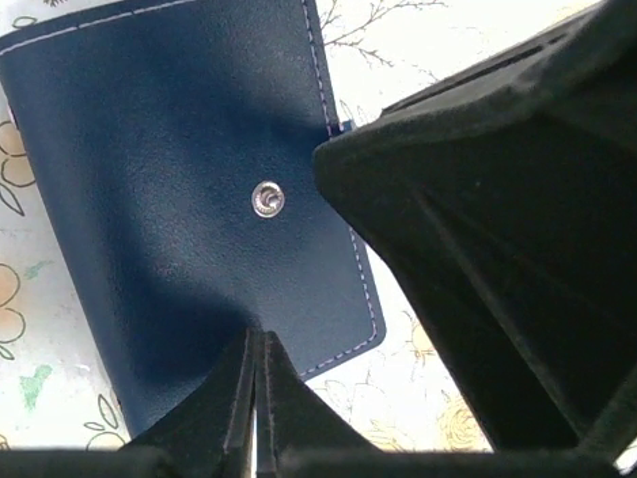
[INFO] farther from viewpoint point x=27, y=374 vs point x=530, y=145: Point x=27, y=374
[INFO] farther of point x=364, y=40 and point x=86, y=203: Point x=364, y=40
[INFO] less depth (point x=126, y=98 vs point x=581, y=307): Point x=581, y=307
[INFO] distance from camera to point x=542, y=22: 22.2cm
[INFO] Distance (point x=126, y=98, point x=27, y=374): 7.2cm
